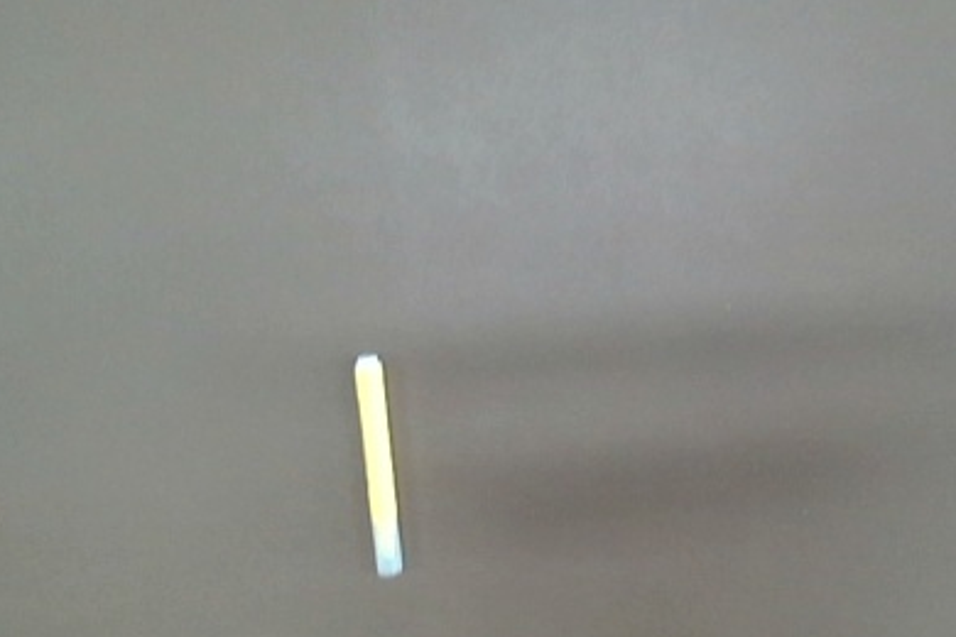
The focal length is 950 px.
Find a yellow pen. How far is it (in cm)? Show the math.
Pixel: (376, 466)
Edges: (367, 353), (390, 578)
Span in pixels = sqrt((390 - 367)^2 + (578 - 353)^2) = 226 px
Actual span ≈ 13.8 cm
Distance = focal length * actual span / span in pixels = 950 * 13.8 / 226 = 58.0 cm
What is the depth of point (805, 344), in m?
0.560
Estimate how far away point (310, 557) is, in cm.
58.2
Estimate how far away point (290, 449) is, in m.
0.573
